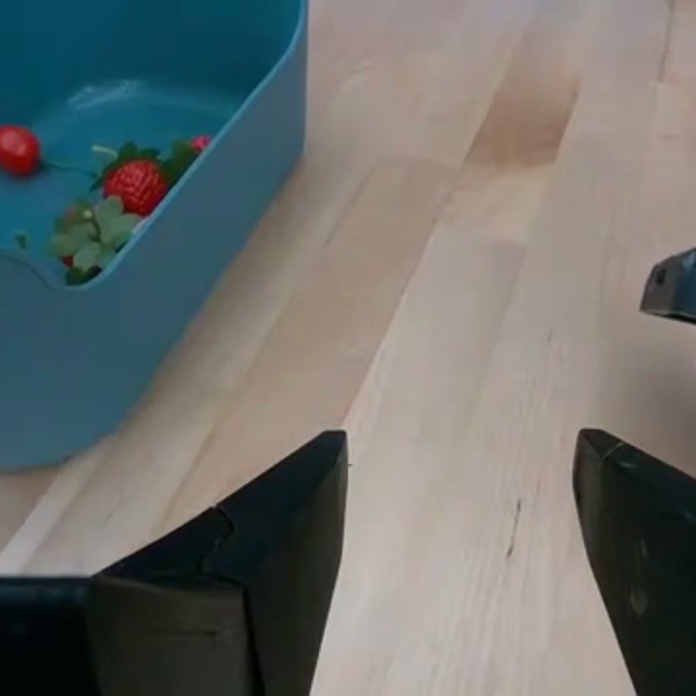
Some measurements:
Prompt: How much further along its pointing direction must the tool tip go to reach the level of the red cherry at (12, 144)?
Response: About 24.2 cm

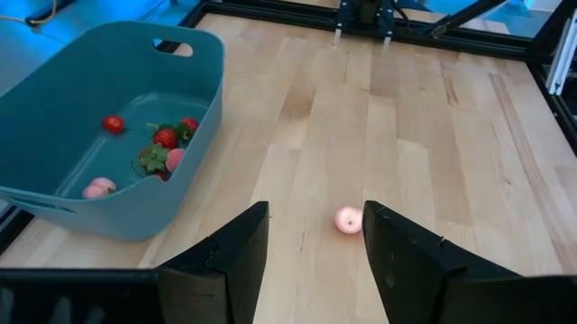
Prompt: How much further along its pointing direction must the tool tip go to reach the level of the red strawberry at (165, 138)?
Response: About 27.9 cm

